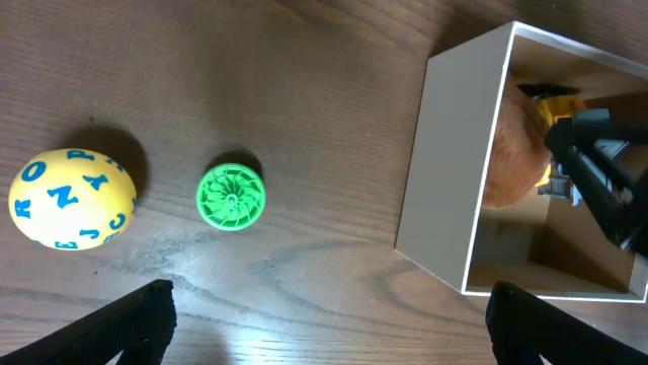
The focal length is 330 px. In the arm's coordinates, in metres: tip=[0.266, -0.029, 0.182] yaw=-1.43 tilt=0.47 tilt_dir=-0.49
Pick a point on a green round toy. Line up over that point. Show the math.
Green round toy: pixel (232, 195)
Spot straight below the gripper: (261, 209)
Error right in the image ≈ -0.023 m
Error up in the image ≈ 0.011 m
Image right, in the arm's axes = (cos(yaw), sin(yaw)) = (cos(-1.43), sin(-1.43)) = (0.140, -0.990)
Image up, in the arm's axes = (-sin(yaw), cos(yaw)) = (0.990, 0.140)
Move = error right × image right + error up × image up = -0.023 × (0.140, -0.990) + 0.011 × (0.990, 0.140) = (0.008, 0.024) m
Goal = tip + move = (0.266, -0.029) + (0.008, 0.024) = (0.274, -0.005) m
Length of the move = √(0.008² + 0.024²) = 0.025 m
Lined up before the move (within 0.02 m)? 0.025 ≥ 0.02, so no
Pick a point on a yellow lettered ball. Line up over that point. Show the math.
Yellow lettered ball: pixel (70, 198)
Spot straight below the gripper: (261, 209)
Error right in the image ≈ -0.113 m
Error up in the image ≈ 0.016 m
Image right, in the arm's axes = (cos(yaw), sin(yaw)) = (cos(-1.43), sin(-1.43)) = (0.140, -0.990)
Image up, in the arm's axes = (-sin(yaw), cos(yaw)) = (0.990, 0.140)
Move = error right × image right + error up × image up = -0.113 × (0.140, -0.990) + 0.016 × (0.990, 0.140) = (0.000, 0.114) m
Goal = tip + move = (0.266, -0.029) + (0.000, 0.114) = (0.266, 0.085) m
Length of the move = √(0.000² + 0.114²) = 0.114 m
Lined up before the move (within 0.02 m)? 0.114 ≥ 0.02, so no
